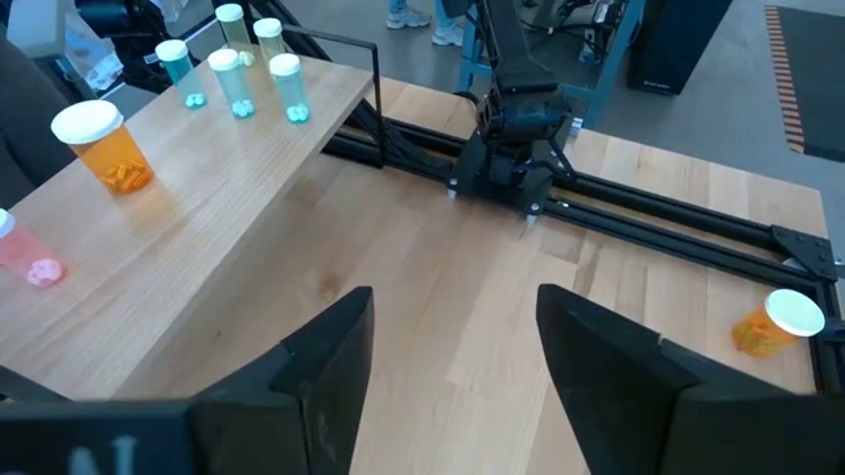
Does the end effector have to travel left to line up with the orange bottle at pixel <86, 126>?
Yes.
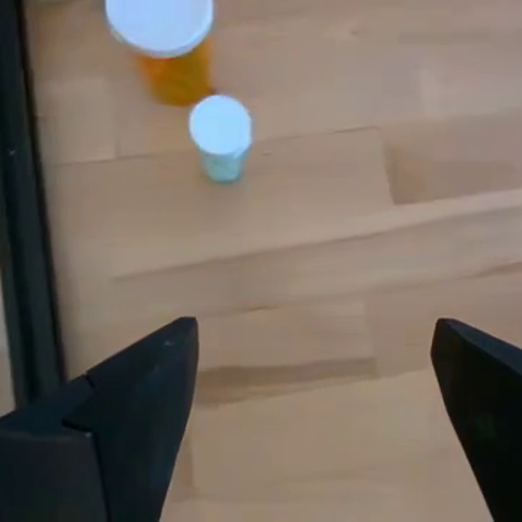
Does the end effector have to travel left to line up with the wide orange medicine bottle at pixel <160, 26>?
Yes.
